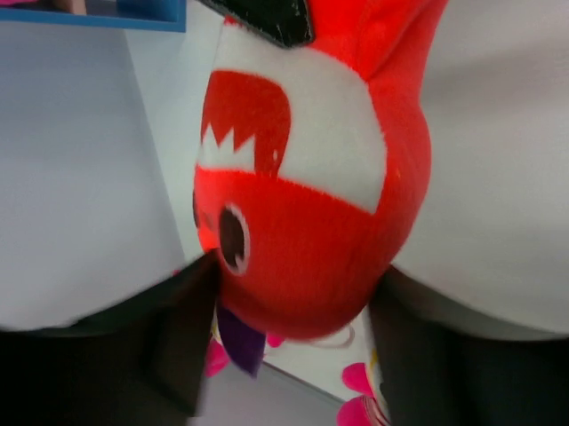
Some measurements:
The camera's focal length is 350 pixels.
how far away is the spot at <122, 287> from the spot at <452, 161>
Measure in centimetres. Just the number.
60.4
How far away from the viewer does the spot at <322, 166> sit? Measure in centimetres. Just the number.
9.7
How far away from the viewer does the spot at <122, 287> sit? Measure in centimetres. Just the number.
64.7
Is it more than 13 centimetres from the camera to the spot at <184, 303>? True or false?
False.
